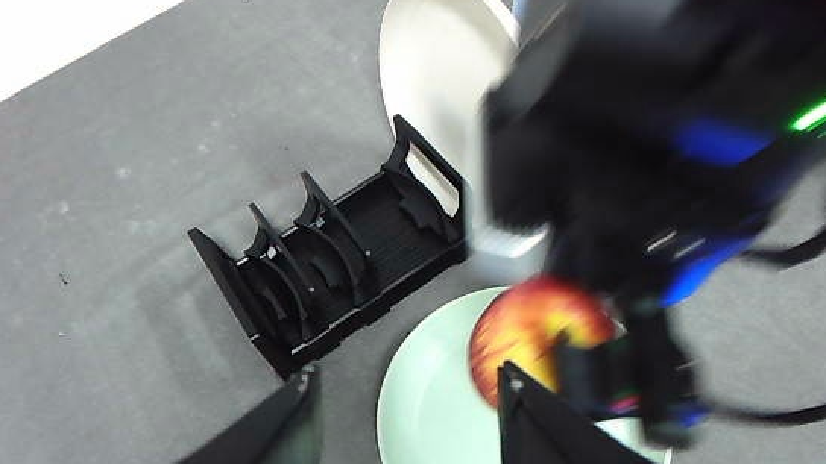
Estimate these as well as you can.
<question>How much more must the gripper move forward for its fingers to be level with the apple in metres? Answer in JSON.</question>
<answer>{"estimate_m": 0.150}</answer>
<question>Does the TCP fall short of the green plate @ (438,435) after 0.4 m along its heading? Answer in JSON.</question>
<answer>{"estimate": false}</answer>
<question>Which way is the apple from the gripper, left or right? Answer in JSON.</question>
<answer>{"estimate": "right"}</answer>
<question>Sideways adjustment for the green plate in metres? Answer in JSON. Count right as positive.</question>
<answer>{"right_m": 0.020}</answer>
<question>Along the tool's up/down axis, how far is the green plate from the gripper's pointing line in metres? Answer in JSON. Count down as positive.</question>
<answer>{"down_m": 0.232}</answer>
